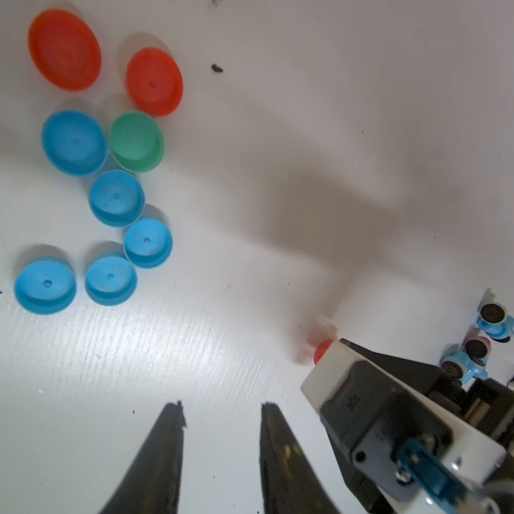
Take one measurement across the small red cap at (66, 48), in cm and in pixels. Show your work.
Physical size ≈ 2.6 cm
Opposite edges: (35, 64), (94, 35)
Size in the image = √((94 - 35)² + (64 - 35)²) = 66 px
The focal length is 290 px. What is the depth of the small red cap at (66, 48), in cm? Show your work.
Distance = focal length × physical size / size in the image = 290 × 2.6 / 66 = 11.4 cm
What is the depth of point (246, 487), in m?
0.270
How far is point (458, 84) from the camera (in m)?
0.230
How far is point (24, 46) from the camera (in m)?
0.115
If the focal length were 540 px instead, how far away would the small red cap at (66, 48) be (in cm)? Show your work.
Distance = focal length × physical size / size in the image = 540 × 2.6 / 66 = 21.3 cm
